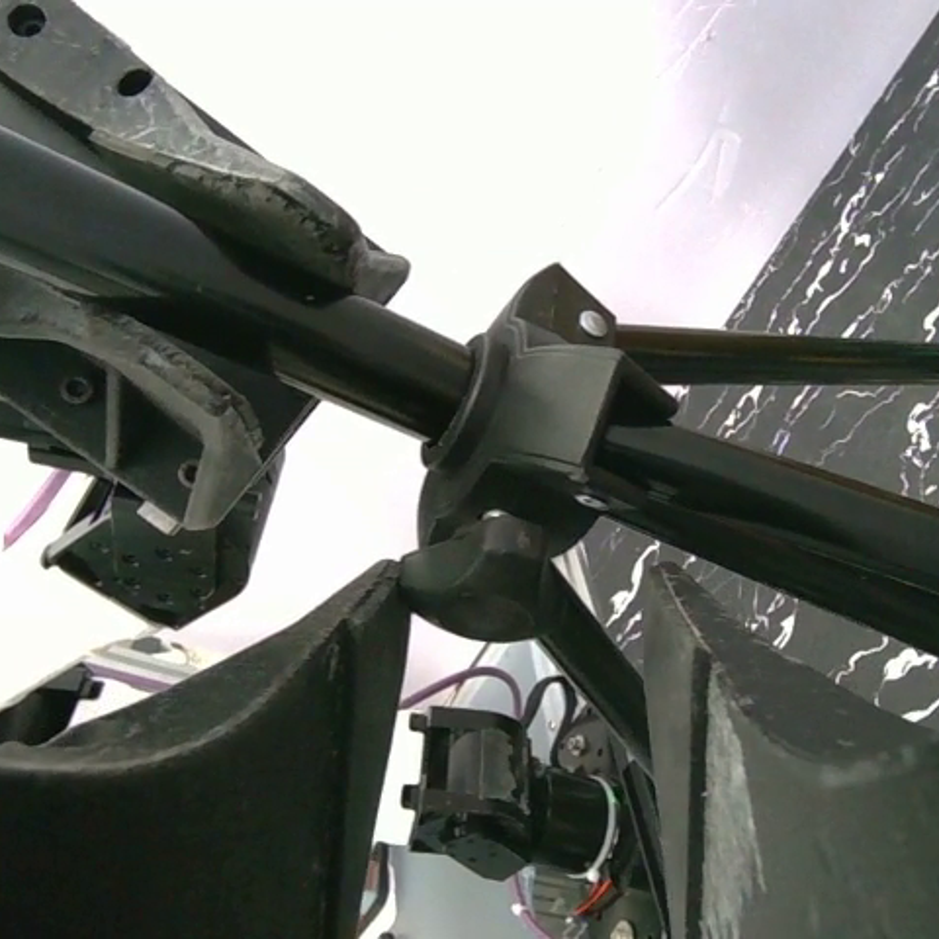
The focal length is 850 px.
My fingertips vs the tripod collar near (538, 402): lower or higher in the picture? lower
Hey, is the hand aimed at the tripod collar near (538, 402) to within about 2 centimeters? no
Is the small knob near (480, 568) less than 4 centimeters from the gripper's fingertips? yes
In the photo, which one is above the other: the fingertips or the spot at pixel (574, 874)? the fingertips
